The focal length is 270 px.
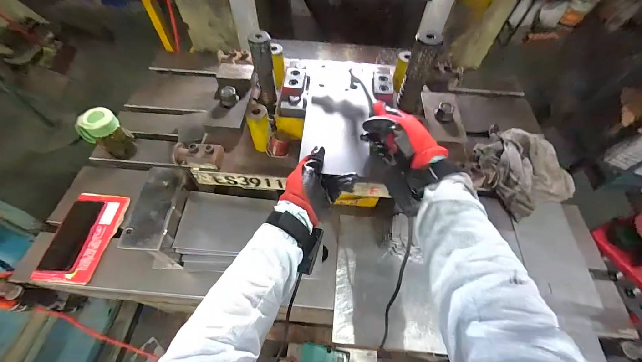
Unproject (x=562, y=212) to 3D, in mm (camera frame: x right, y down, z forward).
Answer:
(577, 76, 652)

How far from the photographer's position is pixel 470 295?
10.84 inches

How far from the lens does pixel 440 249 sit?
31.9cm

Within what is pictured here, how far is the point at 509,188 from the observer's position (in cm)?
66.2

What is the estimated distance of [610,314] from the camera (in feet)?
1.818

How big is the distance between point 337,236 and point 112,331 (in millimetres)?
1306

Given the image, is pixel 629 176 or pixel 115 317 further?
pixel 629 176

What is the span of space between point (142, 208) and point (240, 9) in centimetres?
88.3

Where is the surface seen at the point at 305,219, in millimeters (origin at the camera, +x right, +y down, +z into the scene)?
(-22, 54, 379)

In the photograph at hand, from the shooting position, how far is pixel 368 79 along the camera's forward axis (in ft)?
1.885

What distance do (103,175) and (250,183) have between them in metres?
0.517

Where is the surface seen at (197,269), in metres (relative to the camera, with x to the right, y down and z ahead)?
(-0.260, 0.186, 0.573)

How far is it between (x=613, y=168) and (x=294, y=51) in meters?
2.470

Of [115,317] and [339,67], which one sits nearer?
[339,67]

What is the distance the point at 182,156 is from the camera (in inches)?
21.46

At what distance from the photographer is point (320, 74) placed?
0.574 metres

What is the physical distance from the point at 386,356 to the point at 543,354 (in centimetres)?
123.9

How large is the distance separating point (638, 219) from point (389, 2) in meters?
1.944

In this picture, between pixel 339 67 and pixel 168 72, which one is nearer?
pixel 339 67

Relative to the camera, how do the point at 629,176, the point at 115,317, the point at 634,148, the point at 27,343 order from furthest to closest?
1. the point at 629,176
2. the point at 634,148
3. the point at 115,317
4. the point at 27,343

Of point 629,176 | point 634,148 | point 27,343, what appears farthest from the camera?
point 629,176

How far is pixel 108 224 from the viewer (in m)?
0.620

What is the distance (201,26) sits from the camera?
91.2cm
